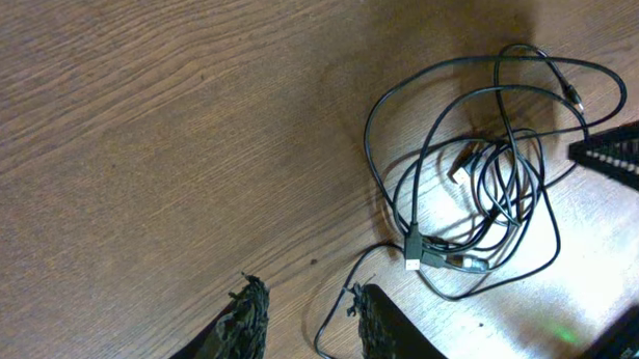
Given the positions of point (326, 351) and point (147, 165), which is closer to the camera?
point (147, 165)

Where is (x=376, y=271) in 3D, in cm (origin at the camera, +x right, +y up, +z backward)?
(5.1, -8.2, -30.0)

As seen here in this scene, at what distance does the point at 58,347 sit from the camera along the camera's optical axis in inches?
8.87

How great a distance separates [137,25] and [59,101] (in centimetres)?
6.9

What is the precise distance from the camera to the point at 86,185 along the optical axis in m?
0.22

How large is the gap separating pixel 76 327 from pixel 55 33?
0.632 feet

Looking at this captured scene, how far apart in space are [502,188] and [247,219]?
0.820ft

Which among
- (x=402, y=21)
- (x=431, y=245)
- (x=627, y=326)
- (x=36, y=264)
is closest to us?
(x=36, y=264)

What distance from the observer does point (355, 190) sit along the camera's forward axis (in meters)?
0.28

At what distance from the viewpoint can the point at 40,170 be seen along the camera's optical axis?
0.21m

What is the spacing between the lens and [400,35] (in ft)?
0.93

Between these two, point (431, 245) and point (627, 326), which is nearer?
point (431, 245)

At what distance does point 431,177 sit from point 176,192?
0.22 m

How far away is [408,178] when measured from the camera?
0.30m

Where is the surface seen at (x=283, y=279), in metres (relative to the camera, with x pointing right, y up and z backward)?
(-0.029, -0.081, -0.272)

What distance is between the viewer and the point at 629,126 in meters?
0.27

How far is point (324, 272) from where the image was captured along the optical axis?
283mm

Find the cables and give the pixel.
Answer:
(476, 201)
